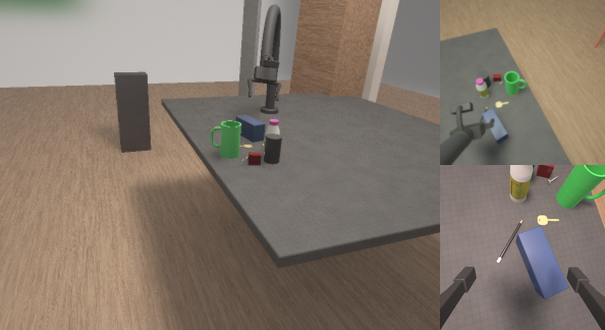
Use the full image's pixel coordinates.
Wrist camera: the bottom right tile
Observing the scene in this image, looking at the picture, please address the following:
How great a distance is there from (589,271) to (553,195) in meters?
0.231

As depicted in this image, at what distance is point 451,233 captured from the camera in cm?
25.3

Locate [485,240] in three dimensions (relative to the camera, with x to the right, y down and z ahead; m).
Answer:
(-0.091, -0.017, 0.260)

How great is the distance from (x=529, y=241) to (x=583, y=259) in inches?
6.91

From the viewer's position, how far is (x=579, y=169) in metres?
0.208

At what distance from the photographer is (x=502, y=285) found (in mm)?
246

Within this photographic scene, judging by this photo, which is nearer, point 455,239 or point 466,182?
point 455,239

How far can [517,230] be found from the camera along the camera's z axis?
0.268 meters

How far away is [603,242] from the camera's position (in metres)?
0.300

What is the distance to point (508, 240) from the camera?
0.262m

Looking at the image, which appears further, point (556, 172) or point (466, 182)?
point (556, 172)

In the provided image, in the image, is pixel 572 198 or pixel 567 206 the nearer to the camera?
pixel 572 198

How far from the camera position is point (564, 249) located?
0.923ft

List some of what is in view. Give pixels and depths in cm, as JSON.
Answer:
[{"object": "block", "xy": [540, 262], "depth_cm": 19.7}, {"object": "bottle", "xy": [519, 181], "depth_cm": 21.8}, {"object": "mug", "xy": [581, 185], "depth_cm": 22.5}, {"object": "bolt", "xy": [549, 181], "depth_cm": 30.1}, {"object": "key", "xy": [544, 220], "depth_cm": 28.6}, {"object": "pen", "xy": [509, 242], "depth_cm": 25.9}]

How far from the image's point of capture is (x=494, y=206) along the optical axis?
0.279 meters

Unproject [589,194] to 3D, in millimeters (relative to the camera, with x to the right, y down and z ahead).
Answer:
(203, -163, 324)

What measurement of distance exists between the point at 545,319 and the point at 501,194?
330mm

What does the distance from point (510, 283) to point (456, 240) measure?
16.2cm
